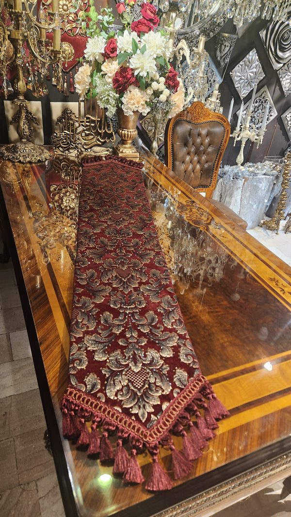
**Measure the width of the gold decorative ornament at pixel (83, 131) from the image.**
For the gold decorative ornament at pixel (83, 131), the width is 36.1 centimetres.

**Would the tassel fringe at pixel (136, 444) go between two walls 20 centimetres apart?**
nope

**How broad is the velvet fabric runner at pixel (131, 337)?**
The estimated width of the velvet fabric runner at pixel (131, 337) is 30.7 centimetres.

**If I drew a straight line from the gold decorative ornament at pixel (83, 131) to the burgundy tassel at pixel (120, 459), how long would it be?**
The 3D distance between the gold decorative ornament at pixel (83, 131) and the burgundy tassel at pixel (120, 459) comes to 214.8 centimetres.

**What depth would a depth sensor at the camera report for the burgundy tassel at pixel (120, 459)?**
The distance between the lens and the burgundy tassel at pixel (120, 459) is 83.4 centimetres.

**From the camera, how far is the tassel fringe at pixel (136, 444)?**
The tassel fringe at pixel (136, 444) lies at roughly 85.5 centimetres from the camera.

